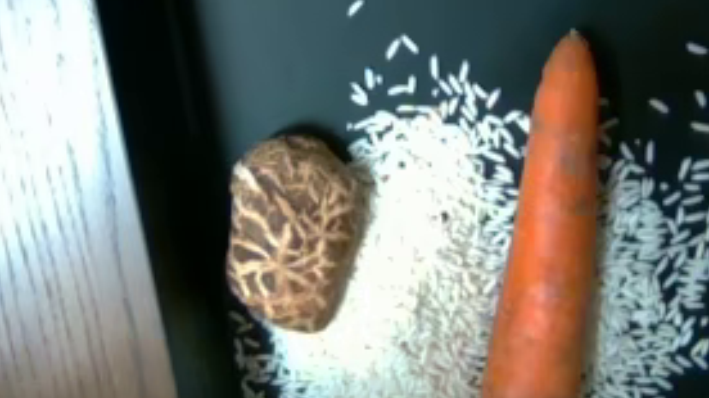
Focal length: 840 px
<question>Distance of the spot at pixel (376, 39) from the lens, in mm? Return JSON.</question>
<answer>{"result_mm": 257}</answer>
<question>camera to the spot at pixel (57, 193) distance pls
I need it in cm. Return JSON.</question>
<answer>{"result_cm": 28}</answer>
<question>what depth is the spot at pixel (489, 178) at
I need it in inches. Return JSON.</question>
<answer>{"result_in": 10}</answer>
